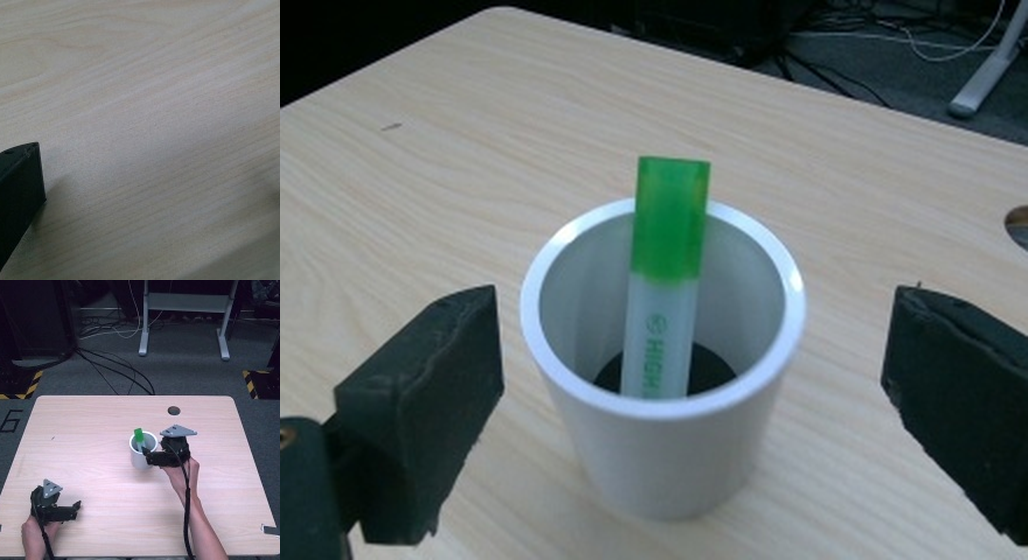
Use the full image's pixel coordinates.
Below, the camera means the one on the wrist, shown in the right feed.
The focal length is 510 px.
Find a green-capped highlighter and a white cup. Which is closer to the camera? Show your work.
Green-capped highlighter: at (664, 281), depth ≈ 17.4 cm
White cup: at (669, 458), depth ≈ 14.8 cm
Comparison: 14.8 < 17.4
Closer to the camera: white cup
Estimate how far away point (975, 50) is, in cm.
172.9
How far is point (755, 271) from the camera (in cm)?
17.4
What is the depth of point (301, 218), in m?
0.334
